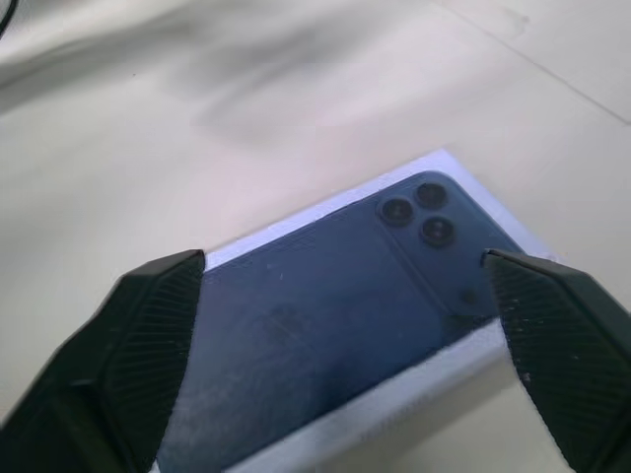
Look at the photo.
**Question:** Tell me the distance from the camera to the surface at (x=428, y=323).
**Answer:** Somewhere near 14.1 centimetres.

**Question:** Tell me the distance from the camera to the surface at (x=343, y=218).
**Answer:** Somewhere near 17.8 centimetres.

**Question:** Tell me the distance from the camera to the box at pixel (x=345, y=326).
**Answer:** Somewhere near 14.4 centimetres.

